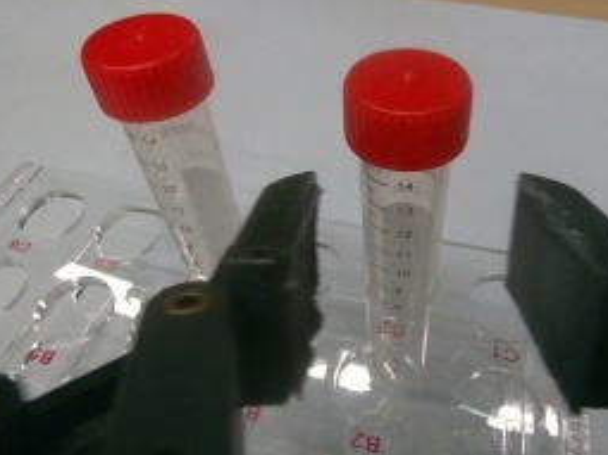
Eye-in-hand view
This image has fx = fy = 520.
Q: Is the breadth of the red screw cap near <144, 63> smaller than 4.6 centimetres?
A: yes
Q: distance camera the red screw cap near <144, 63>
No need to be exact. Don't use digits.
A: eight centimetres
